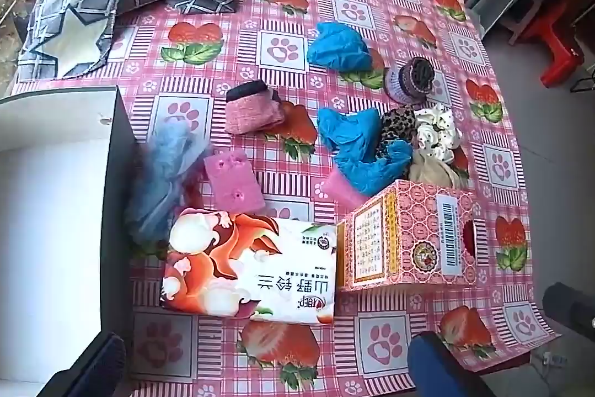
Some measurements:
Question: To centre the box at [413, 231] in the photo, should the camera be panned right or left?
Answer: right

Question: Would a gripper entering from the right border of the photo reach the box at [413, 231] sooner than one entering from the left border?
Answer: yes

